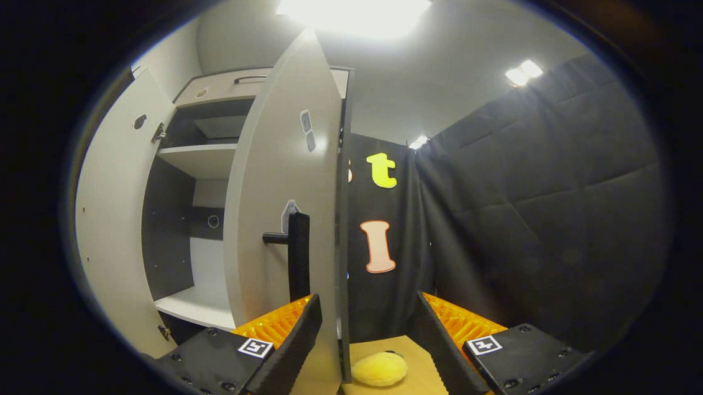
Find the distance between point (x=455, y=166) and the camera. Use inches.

37.8 in

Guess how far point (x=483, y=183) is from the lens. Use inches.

30.4 in

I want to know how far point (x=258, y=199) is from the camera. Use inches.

6.0 in

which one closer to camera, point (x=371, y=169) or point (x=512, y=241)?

point (x=512, y=241)

